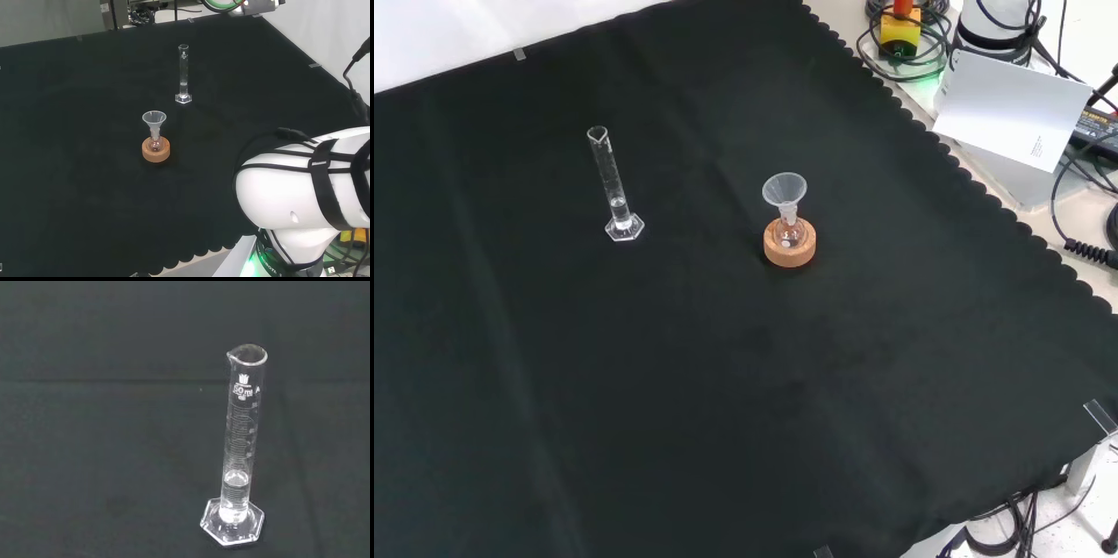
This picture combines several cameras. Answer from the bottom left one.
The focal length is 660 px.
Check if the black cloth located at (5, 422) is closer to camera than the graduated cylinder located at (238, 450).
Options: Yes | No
No
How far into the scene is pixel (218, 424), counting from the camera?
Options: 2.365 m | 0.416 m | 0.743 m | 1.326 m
0.743 m
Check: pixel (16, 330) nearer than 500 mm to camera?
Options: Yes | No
No
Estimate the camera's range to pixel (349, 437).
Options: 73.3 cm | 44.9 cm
73.3 cm
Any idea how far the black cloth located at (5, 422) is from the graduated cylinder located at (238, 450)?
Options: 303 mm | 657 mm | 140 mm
303 mm
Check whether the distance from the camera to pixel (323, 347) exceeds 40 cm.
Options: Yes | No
Yes
